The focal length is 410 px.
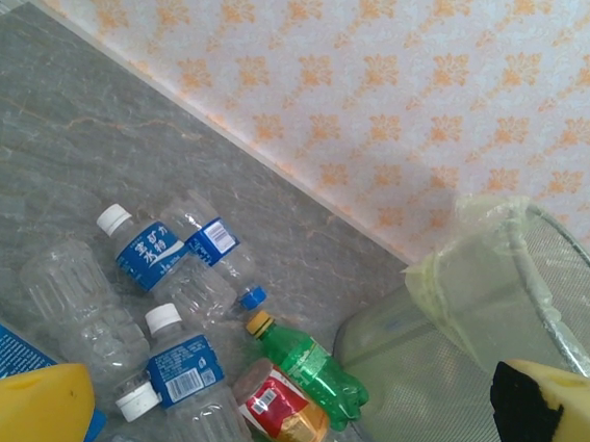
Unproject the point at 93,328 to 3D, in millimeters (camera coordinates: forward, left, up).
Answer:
(336, 170, -90)

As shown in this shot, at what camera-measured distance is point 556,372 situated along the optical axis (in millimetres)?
83

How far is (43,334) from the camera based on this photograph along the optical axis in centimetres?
35.4

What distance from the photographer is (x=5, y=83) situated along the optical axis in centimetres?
46.4

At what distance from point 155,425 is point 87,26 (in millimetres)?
562

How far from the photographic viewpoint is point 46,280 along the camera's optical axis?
0.333 meters

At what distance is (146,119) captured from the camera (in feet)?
1.878

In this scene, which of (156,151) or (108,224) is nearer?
(108,224)

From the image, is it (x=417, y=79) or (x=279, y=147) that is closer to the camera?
(x=417, y=79)

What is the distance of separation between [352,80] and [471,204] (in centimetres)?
29.1

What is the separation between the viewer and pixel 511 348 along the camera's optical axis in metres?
0.350

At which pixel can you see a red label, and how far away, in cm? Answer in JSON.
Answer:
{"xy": [280, 408], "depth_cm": 39.6}

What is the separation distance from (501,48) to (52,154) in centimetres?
58.0

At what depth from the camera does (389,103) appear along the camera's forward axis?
63.2cm

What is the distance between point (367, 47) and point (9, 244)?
1.638 ft

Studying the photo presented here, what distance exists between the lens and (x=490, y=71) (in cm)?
57.8

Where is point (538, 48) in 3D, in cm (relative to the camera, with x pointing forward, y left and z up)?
(55.0, -32.1, 22.8)

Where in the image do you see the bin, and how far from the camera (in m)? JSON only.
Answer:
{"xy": [455, 344], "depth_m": 0.405}

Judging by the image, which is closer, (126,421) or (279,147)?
(126,421)
